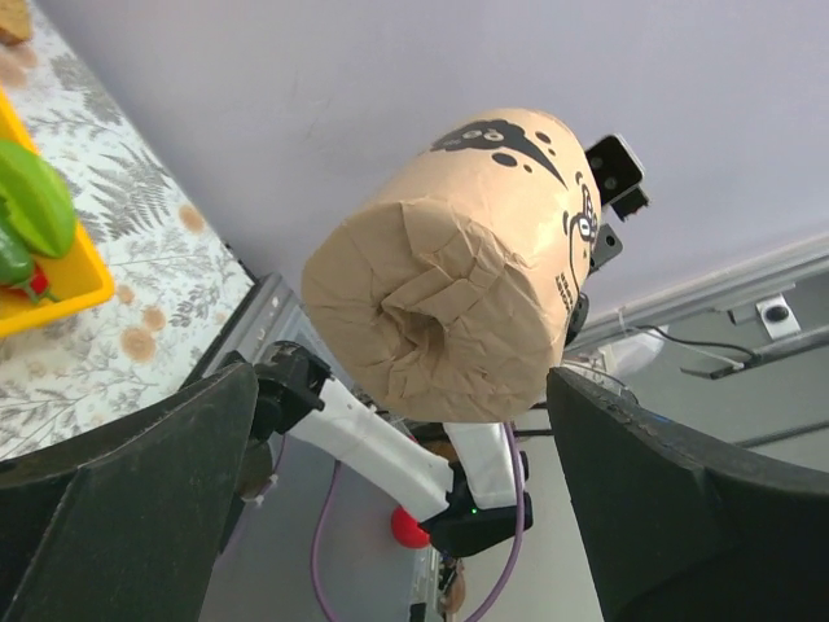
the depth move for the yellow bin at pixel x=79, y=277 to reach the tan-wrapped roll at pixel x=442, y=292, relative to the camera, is closer
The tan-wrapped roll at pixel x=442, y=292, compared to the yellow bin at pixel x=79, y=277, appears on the right side in the image.
